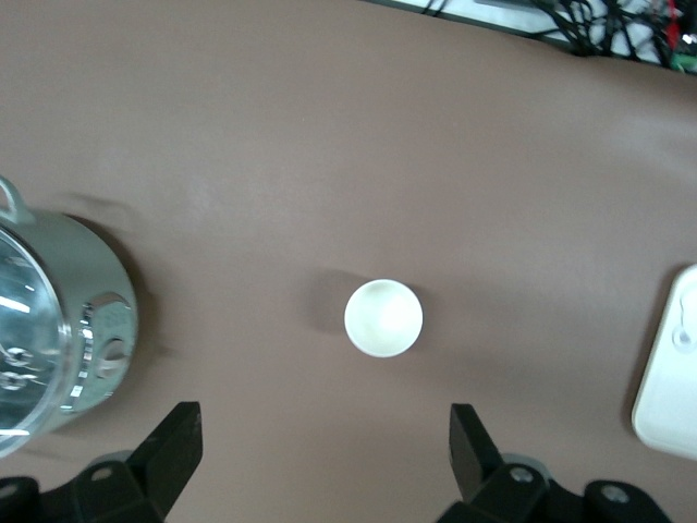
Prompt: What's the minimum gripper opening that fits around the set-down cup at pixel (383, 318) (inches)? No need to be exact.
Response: about 3 in

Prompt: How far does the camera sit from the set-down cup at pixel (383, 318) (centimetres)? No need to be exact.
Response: about 44 cm

